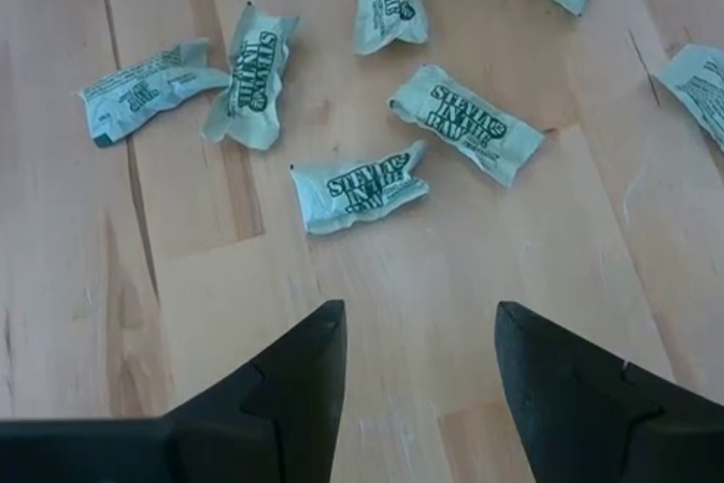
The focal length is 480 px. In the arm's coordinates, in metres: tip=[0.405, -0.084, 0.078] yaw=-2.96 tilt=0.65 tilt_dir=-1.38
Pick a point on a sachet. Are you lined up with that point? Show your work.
Sachet: at (359, 190)
Where the gripper would land if it went straight down: (409, 345)
Offset right in the picture ~ -0.018 m
Offset up in the picture ~ 0.054 m
Picture right, in the arm's axes = (cos(yaw), sin(yaw)) = (cos(-2.96), sin(-2.96)) = (-0.984, -0.181)
Picture up, in the arm's axes = (-sin(yaw), cos(yaw)) = (0.181, -0.984)
Move = offset right * picture right + offset up * picture up = -0.018 * (-0.984, -0.181) + 0.054 * (0.181, -0.984) = (0.027, -0.050) m
Goal = tip + move = (0.405, -0.084) + (0.027, -0.050) = (0.432, -0.134) m
Distance to move = sqrt(0.027**2 + (-0.050)**2) = 0.057 m
Lined up (within 0.02 m)? 0.057 >= 0.02, so no
